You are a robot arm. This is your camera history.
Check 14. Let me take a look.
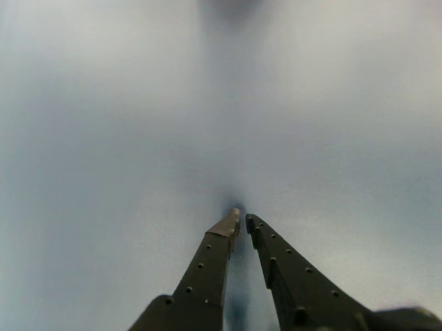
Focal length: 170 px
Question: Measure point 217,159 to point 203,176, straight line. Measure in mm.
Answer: That's roughly 17 millimetres.

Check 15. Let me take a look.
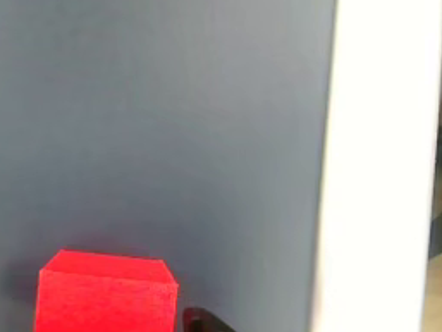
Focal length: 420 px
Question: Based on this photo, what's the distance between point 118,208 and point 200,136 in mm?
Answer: My estimate is 43 millimetres.

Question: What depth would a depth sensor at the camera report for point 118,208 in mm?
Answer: 159 millimetres, roughly.

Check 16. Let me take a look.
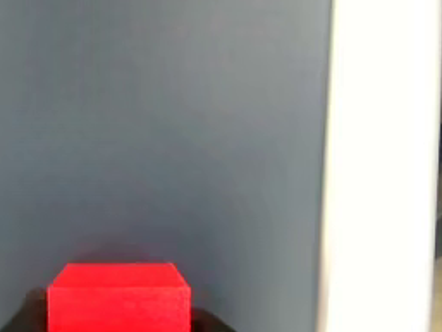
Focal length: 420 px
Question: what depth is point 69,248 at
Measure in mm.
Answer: Roughly 146 millimetres.

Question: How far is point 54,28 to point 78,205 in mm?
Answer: 67 millimetres or so.

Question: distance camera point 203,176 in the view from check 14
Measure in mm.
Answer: 131 millimetres, roughly.

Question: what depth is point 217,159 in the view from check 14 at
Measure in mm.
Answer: It's 131 millimetres away.

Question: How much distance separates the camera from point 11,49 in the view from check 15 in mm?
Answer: About 153 millimetres from the camera.

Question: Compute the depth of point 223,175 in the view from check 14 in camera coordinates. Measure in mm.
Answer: It's roughly 130 millimetres from the lens.

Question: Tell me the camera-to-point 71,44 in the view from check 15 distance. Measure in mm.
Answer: 160 millimetres from the camera.

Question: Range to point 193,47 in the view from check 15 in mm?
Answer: Roughly 173 millimetres.

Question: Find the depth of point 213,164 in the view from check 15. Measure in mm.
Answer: 171 millimetres, roughly.

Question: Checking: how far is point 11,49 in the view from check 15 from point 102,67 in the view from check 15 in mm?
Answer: That's roughly 37 millimetres.

